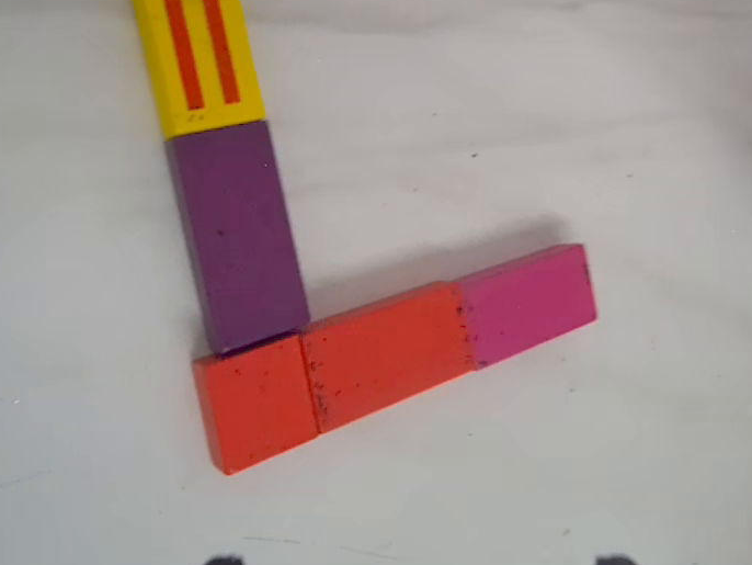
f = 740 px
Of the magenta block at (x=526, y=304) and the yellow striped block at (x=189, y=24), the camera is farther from the magenta block.
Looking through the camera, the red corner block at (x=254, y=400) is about 212 millimeters away.
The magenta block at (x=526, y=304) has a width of 31 millimeters.
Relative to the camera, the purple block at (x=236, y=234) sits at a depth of 214 millimeters.
